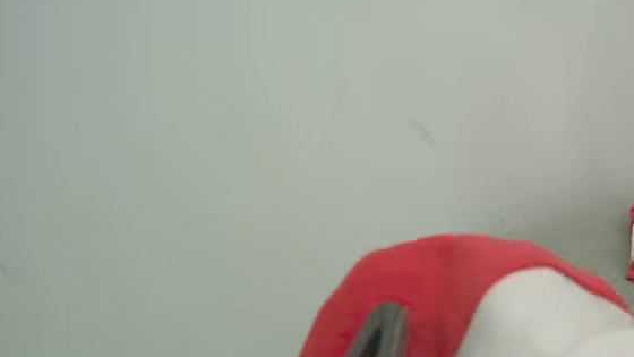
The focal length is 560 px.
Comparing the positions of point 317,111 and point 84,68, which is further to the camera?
point 317,111

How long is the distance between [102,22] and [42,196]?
0.506ft

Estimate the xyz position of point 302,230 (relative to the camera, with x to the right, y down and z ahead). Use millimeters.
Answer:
(-15, 60, 651)

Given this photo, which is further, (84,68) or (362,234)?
(362,234)

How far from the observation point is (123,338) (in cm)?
60.2

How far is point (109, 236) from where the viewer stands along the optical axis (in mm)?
565

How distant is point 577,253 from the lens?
55.2 centimetres

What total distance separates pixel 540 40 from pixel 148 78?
1.537 ft

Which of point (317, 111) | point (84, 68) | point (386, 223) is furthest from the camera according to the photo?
point (386, 223)

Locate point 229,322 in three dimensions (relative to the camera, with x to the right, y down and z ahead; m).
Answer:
(-0.098, 0.164, 0.647)

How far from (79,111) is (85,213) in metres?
0.091

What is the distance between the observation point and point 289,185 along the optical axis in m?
0.626

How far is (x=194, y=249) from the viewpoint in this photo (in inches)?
23.79

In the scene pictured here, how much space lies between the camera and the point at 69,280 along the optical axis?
1.847ft

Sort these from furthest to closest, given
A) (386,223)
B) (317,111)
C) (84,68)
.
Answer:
(386,223) > (317,111) > (84,68)

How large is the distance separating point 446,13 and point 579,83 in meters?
0.258

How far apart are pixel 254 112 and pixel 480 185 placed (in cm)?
32.7

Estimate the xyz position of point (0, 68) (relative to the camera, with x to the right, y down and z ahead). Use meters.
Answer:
(-0.233, -0.079, 0.495)

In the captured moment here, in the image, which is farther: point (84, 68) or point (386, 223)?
point (386, 223)

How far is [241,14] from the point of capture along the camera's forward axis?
0.555 m

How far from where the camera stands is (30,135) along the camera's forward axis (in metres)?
0.517

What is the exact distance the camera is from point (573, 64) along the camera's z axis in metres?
0.743

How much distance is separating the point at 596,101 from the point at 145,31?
0.608m
